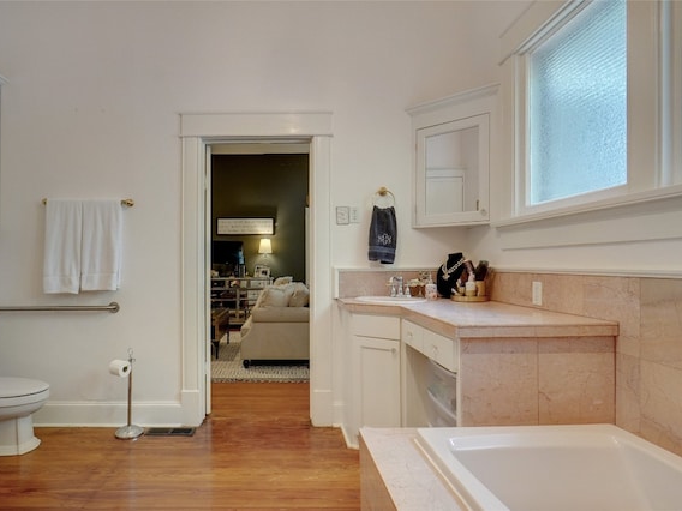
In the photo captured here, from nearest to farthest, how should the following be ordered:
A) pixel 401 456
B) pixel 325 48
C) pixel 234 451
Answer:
pixel 401 456
pixel 234 451
pixel 325 48

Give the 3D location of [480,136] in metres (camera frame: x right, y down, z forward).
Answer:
(0.88, -0.76, 2.43)

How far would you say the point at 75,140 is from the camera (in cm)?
262

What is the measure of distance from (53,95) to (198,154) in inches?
42.1

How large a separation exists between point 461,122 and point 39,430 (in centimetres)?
344

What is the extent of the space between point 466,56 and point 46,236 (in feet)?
10.3

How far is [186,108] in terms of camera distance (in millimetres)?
2650

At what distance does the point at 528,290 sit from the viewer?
1976 mm

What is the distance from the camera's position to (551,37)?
6.32 feet

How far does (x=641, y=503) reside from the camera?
1112 mm

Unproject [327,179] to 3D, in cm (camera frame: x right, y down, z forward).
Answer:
(-10, -53, 268)

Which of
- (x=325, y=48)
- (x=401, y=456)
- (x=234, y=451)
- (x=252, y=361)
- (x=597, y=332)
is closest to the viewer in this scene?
(x=401, y=456)

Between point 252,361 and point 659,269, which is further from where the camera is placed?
point 252,361

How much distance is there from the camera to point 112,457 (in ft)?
7.19

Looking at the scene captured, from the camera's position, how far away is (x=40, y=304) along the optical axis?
261cm

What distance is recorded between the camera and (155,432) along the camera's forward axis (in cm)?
251

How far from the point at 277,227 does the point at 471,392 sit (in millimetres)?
6652

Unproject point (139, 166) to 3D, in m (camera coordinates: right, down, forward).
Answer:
(-1.39, -0.62, 2.63)

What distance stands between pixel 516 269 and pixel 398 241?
2.79ft

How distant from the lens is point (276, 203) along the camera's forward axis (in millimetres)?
7730

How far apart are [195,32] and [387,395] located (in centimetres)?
272

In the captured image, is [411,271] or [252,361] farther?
[252,361]

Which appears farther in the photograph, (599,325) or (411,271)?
(411,271)
